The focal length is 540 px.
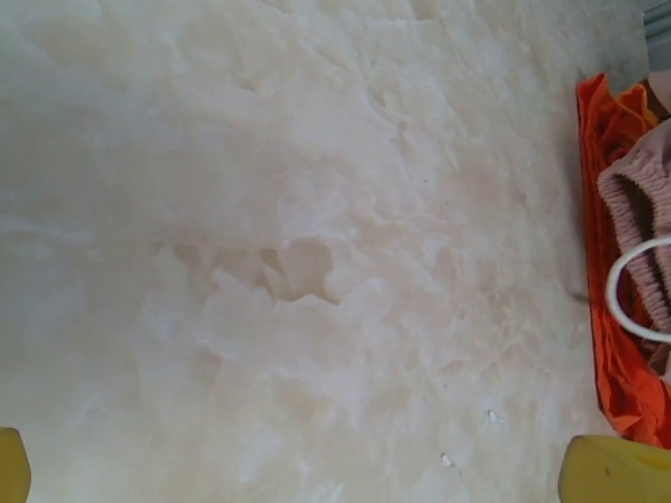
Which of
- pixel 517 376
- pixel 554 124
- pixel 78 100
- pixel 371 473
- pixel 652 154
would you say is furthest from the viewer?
pixel 554 124

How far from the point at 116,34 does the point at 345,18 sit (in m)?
0.129

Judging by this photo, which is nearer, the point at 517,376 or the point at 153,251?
the point at 153,251

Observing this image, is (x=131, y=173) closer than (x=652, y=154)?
Yes

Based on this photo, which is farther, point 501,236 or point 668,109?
point 668,109

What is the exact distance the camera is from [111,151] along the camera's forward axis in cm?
16.6

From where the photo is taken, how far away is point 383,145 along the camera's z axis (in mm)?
272

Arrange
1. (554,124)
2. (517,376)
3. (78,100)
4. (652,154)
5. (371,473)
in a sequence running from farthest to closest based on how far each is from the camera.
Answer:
(554,124) > (652,154) > (517,376) > (371,473) > (78,100)

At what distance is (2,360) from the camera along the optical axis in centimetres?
13.3

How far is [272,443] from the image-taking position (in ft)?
0.632

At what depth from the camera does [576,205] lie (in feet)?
1.478

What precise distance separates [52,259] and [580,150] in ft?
1.469

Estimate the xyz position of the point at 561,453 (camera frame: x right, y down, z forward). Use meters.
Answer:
(0.147, 0.132, 0.360)

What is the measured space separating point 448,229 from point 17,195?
8.66 inches

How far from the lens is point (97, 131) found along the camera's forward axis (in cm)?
16.4

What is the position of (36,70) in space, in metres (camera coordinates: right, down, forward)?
(-0.089, -0.054, 0.152)

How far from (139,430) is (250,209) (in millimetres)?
88

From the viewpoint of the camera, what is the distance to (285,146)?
22.3cm

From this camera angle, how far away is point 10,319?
0.448 feet

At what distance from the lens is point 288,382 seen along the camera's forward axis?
203 mm

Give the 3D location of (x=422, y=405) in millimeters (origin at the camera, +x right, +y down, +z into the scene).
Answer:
(41, 74, 260)

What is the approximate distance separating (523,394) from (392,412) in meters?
0.127

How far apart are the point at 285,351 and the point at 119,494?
7.7 cm
